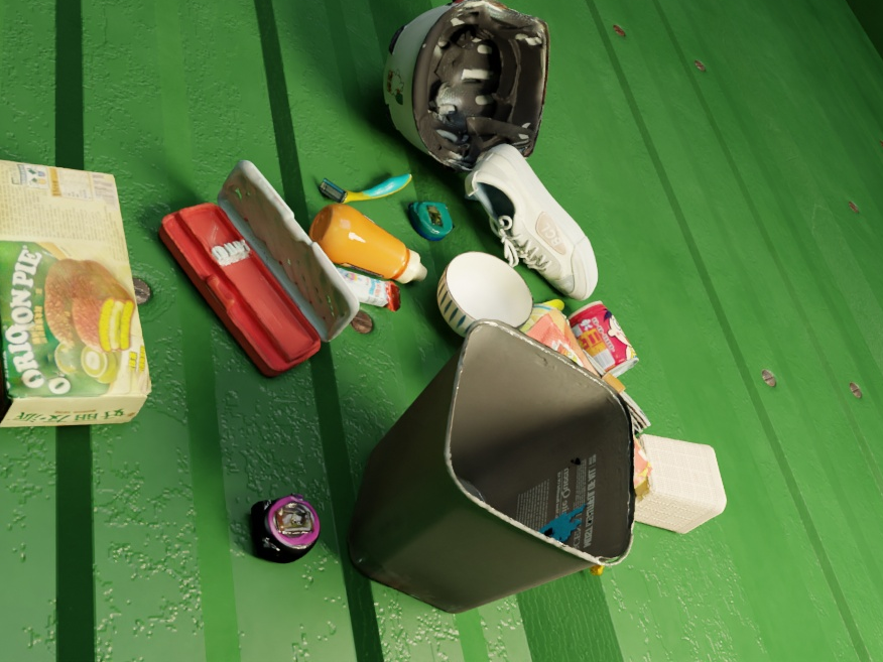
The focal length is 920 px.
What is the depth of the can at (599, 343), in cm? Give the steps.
Edge pixels: (581, 306), (624, 373)
Actual size across the view: about 10.4 cm
Size in the image = sqrt((624 - 581)^2 + (373 - 306)^2) = 80 px
Distance = focal length * actual size / size in the image = 920 * 10.4 / 80 = 119.6 cm
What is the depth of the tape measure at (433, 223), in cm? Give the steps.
Edge pixels: (409, 221), (452, 221)
Actual size across the view: about 5.5 cm
Size in the image = 452 - 409 = 43 px
Distance = focal length * actual size / size in the image = 920 * 5.5 / 43 = 117.7 cm
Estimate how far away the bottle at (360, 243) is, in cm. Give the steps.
Edge pixels: (320, 210), (420, 281)
Actual size across the view: about 14.2 cm
Size in the image = sqrt((420 - 320)^2 + (281 - 210)^2) = 123 px
Distance = focal length * actual size / size in the image = 920 * 14.2 / 123 = 106.2 cm
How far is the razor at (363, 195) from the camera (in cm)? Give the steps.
Edge pixels: (318, 186), (411, 181)
Actual size across the view: about 11.6 cm
Size in the image = sqrt((411 - 318)^2 + (186 - 181)^2) = 93 px
Distance = focal length * actual size / size in the image = 920 * 11.6 / 93 = 114.8 cm
